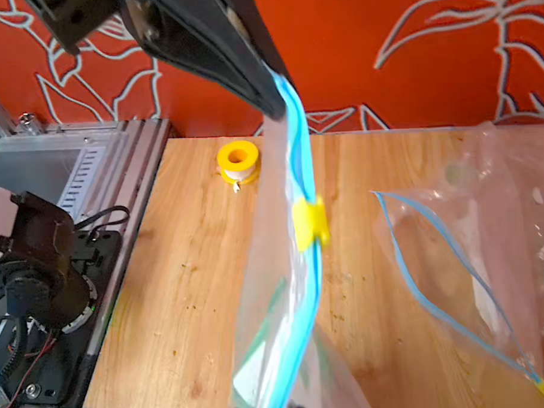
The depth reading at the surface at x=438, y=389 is 38.7 cm.
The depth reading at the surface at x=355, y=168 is 56.5 cm.
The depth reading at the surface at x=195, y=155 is 61.3 cm.
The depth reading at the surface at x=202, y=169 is 59.3 cm.
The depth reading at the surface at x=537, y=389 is 37.8 cm.
